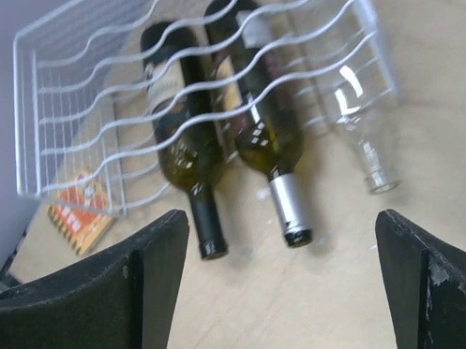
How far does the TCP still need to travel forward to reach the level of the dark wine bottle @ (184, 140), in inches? Around 8.6 inches forward.
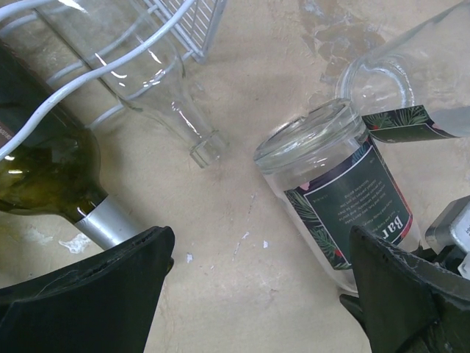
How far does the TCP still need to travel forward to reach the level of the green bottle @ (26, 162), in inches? Around 1.9 inches forward.
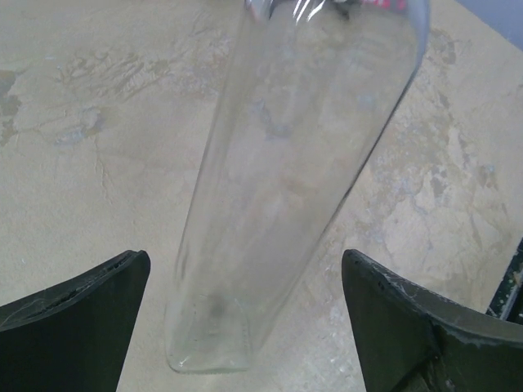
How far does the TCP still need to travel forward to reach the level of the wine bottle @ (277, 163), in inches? Around 6.0 inches forward.
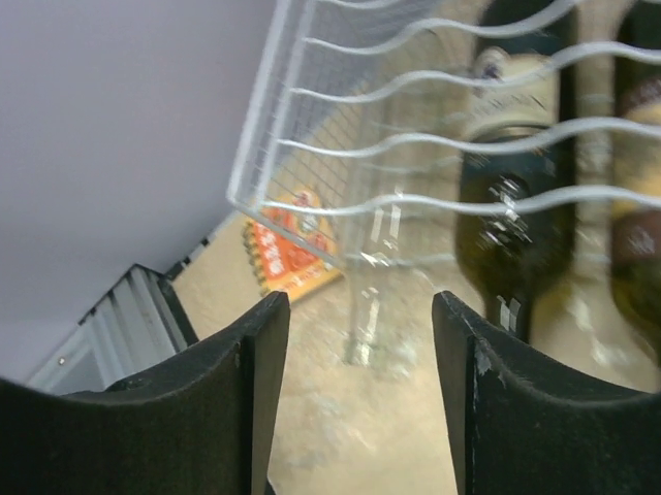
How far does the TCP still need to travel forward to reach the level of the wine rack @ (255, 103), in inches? Around 6.3 inches forward.
